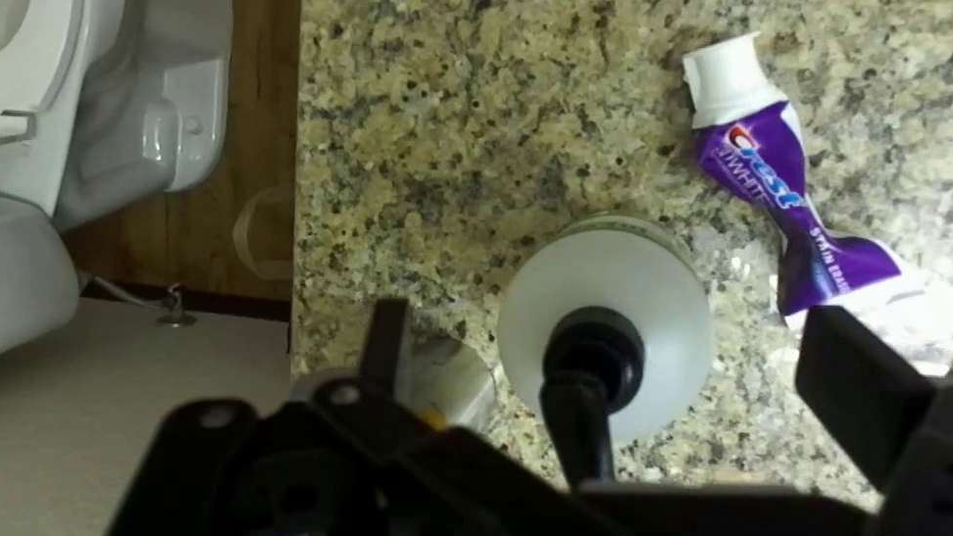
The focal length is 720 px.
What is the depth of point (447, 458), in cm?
9.2
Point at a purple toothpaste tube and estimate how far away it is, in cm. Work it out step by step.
Position in the image: (767, 164)
Edges: (705, 47), (843, 294)
Size in pixels = √((843 − 705)² + (294 − 47)²) = 283 px
True size ≈ 11.2 cm
Depth = focal length × true size / size in pixels = 720 × 11.2 / 283 = 28.5 cm
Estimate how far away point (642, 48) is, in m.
0.318
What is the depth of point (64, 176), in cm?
96.2
